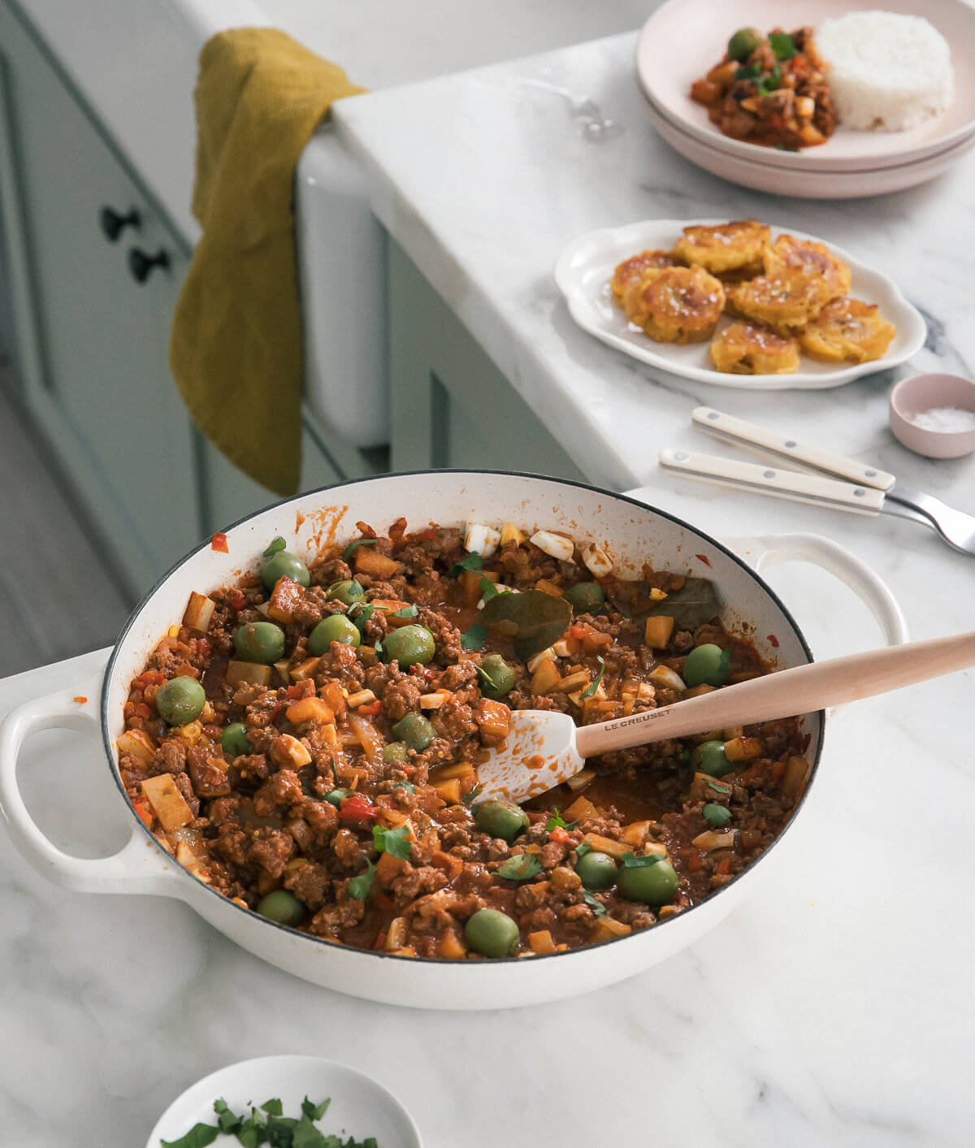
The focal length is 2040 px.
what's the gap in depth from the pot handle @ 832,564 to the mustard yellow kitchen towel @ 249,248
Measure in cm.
around 40.1 cm
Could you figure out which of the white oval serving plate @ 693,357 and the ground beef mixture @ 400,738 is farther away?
the white oval serving plate
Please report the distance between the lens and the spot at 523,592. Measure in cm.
around 100.2 cm
